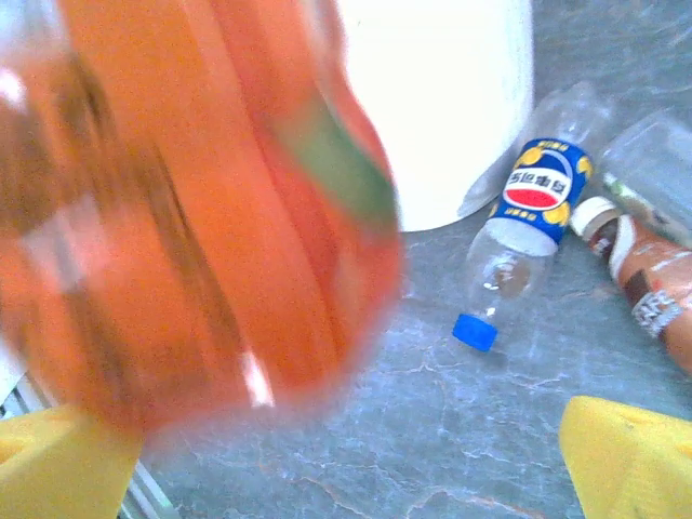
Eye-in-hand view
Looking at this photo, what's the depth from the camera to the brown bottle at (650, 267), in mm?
271
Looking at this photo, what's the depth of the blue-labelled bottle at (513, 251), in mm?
319
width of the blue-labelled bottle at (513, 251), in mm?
54
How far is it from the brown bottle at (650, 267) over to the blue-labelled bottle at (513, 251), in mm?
87
